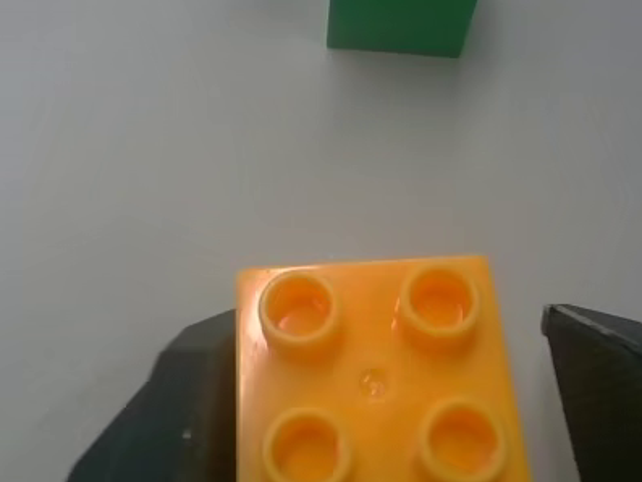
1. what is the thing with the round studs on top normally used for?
building things in play
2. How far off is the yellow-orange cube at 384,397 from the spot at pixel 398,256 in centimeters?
4.6 centimeters
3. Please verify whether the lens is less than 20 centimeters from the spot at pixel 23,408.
Yes
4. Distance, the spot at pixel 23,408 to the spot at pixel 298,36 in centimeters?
9.7 centimeters
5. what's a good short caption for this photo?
toy brick between gripper fingers
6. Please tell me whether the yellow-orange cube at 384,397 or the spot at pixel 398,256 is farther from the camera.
The spot at pixel 398,256
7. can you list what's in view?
there's an orange toy brick with round studs, part of a green block, two dark gripper fingers and a plain greyish surface.
